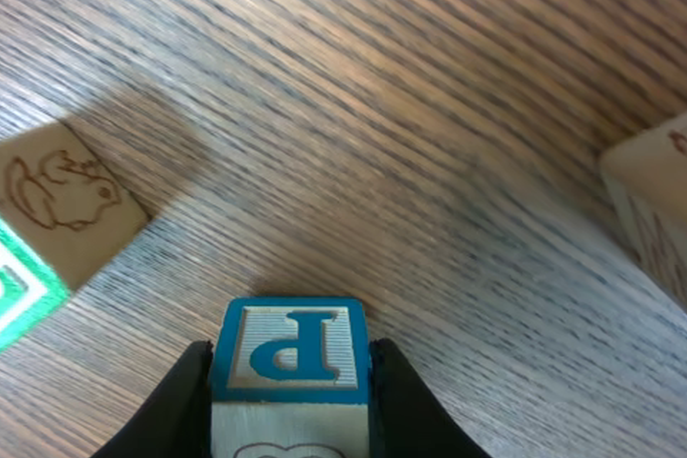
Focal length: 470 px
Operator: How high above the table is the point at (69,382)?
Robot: It's 0.0 inches up.
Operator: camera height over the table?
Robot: The camera is at 3.5 inches.
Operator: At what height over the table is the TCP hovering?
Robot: I'd estimate 0.6 inches.
